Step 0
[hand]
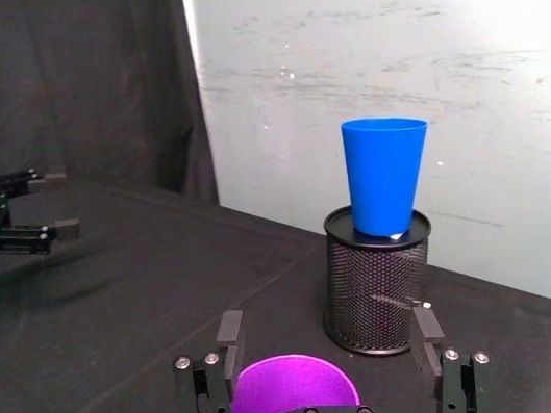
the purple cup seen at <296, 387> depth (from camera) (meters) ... 0.21
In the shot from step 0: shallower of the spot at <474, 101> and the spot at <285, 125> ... spot at <474, 101>
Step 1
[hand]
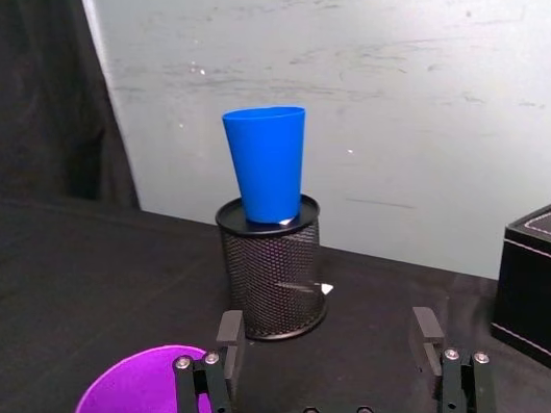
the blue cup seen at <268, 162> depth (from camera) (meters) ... 0.29
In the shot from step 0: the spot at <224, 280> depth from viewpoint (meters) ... 0.45
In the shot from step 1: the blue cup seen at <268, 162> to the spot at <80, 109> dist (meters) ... 0.82
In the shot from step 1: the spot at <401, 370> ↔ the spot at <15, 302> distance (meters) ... 0.38
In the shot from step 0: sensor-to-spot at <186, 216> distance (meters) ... 0.63
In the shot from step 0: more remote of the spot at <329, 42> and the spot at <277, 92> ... spot at <277, 92>
